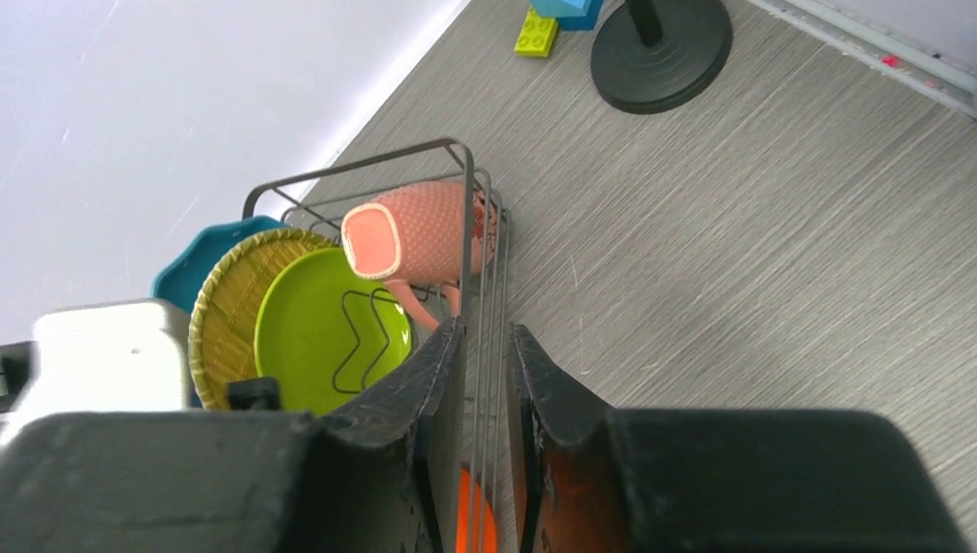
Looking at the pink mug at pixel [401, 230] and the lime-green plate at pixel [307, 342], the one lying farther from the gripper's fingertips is the lime-green plate.
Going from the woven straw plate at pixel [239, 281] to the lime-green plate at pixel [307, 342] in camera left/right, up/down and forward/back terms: 0.047 m right, 0.046 m down and 0.008 m forward.
